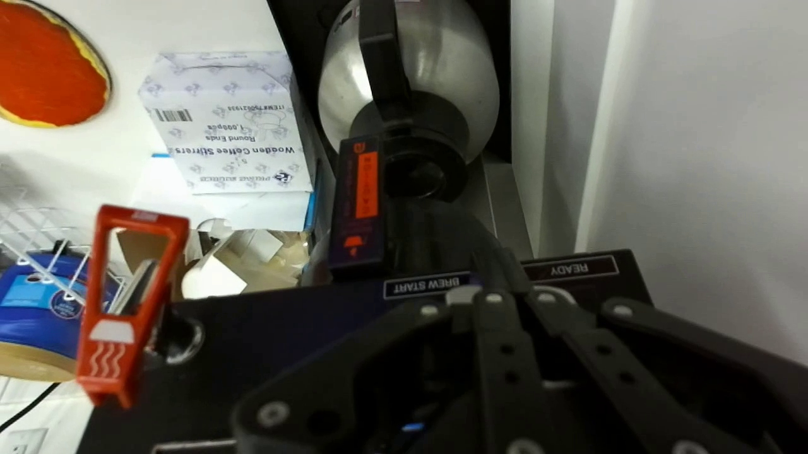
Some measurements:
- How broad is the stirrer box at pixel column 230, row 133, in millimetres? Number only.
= 146
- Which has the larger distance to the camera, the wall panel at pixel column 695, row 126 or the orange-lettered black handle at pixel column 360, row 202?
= wall panel
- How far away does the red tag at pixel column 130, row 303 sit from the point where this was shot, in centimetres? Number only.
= 15.1
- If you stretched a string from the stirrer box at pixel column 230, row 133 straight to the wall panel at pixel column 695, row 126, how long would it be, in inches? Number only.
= 16.3
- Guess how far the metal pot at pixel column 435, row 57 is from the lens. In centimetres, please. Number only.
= 38.2
